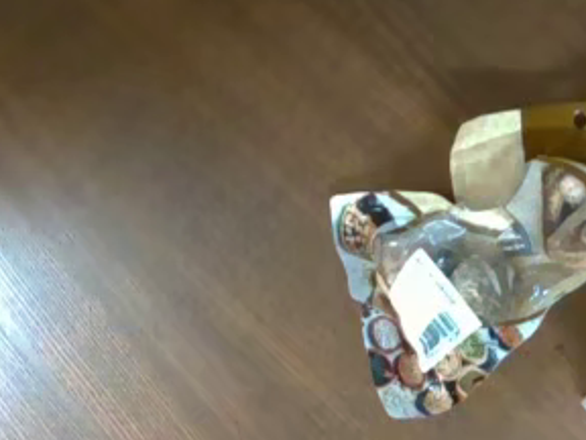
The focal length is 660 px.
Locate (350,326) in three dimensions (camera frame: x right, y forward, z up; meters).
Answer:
(0.035, 0.403, -0.064)

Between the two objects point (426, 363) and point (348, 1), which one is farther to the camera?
point (348, 1)

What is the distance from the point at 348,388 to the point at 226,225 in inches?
4.90

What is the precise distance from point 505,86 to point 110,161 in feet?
0.853

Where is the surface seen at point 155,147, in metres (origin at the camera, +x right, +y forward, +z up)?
(-0.091, 0.437, 0.048)

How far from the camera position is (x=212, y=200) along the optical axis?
42.7cm

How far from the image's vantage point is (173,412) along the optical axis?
1.362 ft

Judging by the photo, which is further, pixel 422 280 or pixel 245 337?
pixel 245 337

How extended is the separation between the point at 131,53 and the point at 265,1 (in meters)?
0.099

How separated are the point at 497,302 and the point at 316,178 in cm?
14.0

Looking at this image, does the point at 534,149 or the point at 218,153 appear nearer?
the point at 534,149

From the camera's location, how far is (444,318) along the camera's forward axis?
1.082ft

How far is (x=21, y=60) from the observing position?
462mm

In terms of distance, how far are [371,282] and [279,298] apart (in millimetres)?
69

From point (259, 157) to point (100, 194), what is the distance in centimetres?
10.9

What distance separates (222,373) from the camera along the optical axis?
413mm

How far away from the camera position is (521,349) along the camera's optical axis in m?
0.385

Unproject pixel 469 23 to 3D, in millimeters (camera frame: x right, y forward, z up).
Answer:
(112, 412, 126)

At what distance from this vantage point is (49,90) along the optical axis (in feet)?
1.495

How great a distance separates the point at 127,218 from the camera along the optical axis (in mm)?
435

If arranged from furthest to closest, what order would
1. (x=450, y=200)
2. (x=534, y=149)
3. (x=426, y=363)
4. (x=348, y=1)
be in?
(x=348, y=1) → (x=450, y=200) → (x=534, y=149) → (x=426, y=363)

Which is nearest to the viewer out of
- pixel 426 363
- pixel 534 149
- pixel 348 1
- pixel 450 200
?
pixel 426 363

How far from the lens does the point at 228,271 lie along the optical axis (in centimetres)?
41.9
